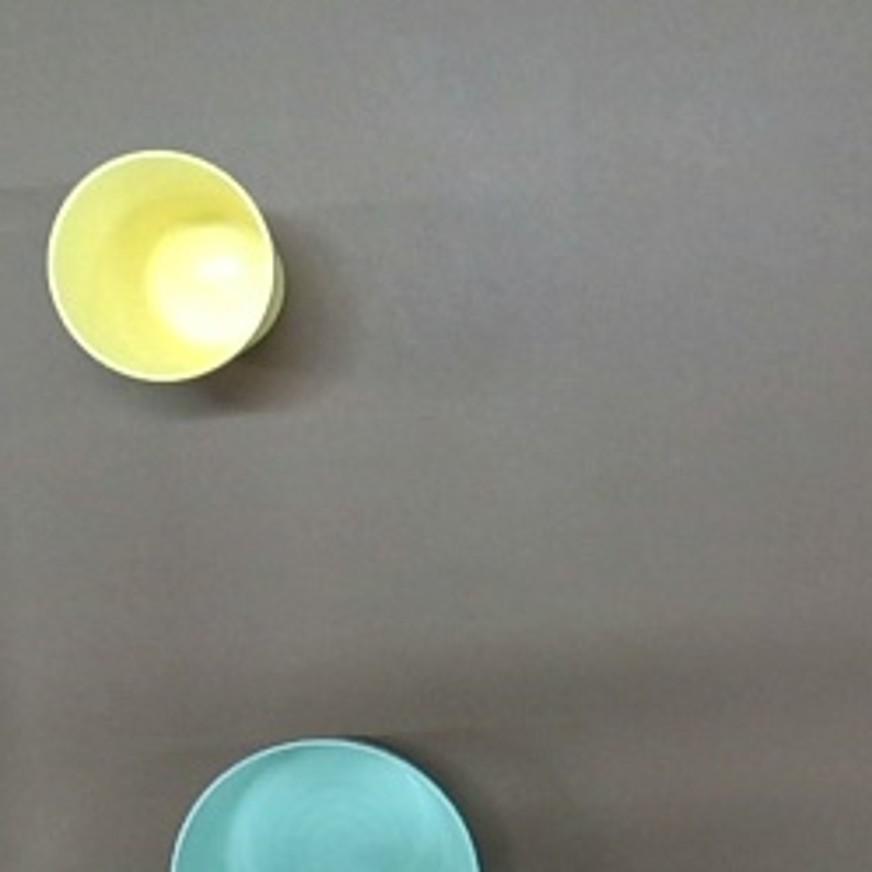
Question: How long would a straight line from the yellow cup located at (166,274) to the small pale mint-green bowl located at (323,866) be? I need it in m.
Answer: 0.250 m

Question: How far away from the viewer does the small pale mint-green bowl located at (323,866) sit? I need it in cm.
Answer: 57.0 cm

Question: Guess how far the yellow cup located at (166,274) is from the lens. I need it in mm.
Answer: 524 mm

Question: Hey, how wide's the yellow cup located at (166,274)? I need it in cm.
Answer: 8.3 cm

